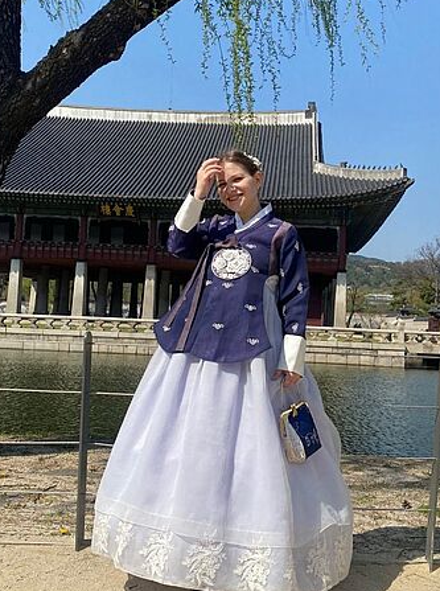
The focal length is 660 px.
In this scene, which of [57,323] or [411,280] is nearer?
[57,323]

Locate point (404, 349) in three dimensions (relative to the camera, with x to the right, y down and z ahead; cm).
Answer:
(499, 146, 1761)

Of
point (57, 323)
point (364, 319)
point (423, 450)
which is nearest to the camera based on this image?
point (423, 450)

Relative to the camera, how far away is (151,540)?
2.06 meters

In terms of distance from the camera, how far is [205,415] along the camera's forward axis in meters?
2.10

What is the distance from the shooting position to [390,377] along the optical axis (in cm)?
1505

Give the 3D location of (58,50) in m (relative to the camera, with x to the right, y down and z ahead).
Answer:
(-0.95, -1.44, 3.89)

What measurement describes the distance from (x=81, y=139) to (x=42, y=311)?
21.8 ft

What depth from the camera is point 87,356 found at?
267 centimetres

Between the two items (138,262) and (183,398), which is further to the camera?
(138,262)

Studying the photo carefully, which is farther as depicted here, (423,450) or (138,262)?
(138,262)

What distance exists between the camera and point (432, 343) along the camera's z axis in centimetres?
1885

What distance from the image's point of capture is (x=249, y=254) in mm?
2294

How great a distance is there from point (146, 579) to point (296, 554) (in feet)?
1.83

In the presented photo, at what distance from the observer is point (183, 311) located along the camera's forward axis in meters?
2.33

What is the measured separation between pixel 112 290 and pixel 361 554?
25.4 metres

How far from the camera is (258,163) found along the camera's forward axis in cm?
234

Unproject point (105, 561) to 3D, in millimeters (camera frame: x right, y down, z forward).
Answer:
(-428, 993, 2521)

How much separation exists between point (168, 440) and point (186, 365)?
0.83 feet

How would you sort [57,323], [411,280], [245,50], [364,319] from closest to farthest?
1. [245,50]
2. [57,323]
3. [364,319]
4. [411,280]

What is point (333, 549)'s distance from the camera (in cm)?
217

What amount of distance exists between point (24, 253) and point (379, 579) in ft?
68.3

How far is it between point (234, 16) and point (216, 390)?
226cm
